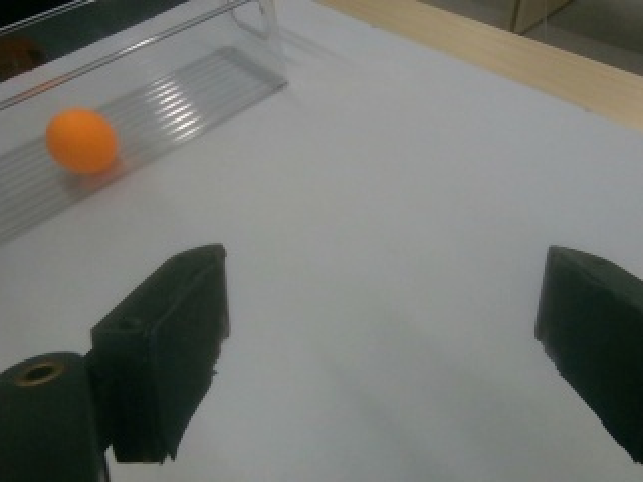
How far from the camera would you say the spot at (57, 67) is? roughly 32.4 cm
How far from the camera would you say the spot at (234, 45) is? roughly 38.6 cm
Work out how far the spot at (79, 41) is from the camera's viewpoint. roughly 32.4 cm
Where along the depth axis is the spot at (619, 97), counting from the camera? roughly 31.9 cm
does the spot at (408, 147) sit closer to the lens than the spot at (613, 25) does
Answer yes or no. yes
Where along the depth axis is the spot at (197, 65), counting from the camera? roughly 37.8 cm
Give an estimate of the distance between the spot at (619, 97) and the spot at (57, 67). roughly 41.9 cm
